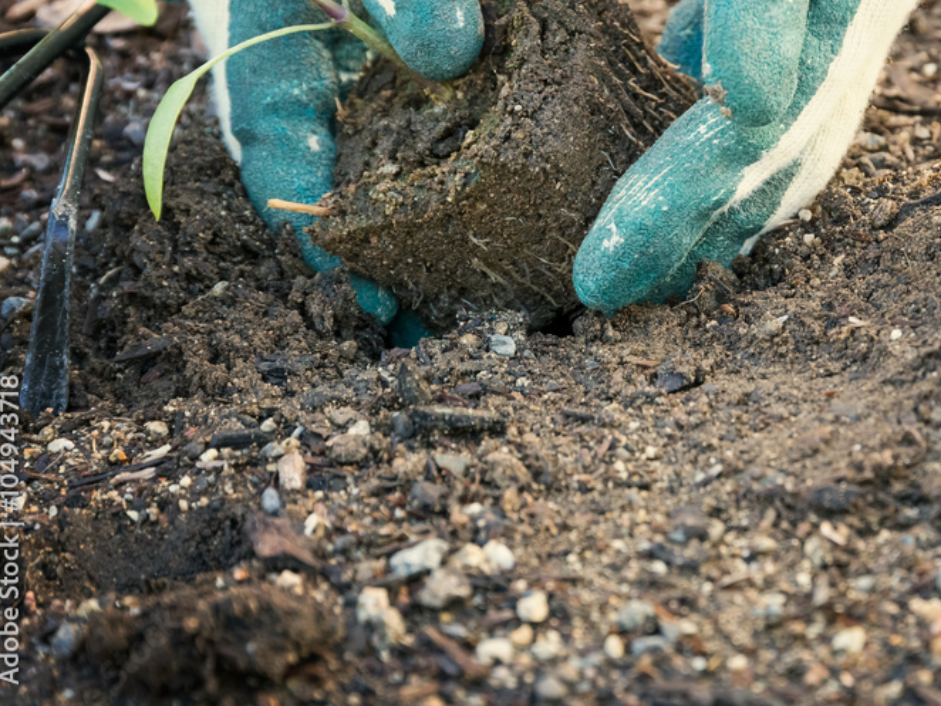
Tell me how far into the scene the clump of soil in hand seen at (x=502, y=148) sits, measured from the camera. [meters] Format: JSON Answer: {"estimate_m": 0.314}
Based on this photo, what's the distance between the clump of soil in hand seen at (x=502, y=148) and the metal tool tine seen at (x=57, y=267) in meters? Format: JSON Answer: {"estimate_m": 0.100}
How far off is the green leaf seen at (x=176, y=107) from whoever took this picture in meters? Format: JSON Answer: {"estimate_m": 0.289}
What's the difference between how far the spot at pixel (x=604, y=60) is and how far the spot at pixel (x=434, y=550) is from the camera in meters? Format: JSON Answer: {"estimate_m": 0.062}
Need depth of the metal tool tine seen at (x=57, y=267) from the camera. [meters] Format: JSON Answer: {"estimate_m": 0.323}
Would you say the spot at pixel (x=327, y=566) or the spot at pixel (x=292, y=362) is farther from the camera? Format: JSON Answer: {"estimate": "spot at pixel (x=292, y=362)"}
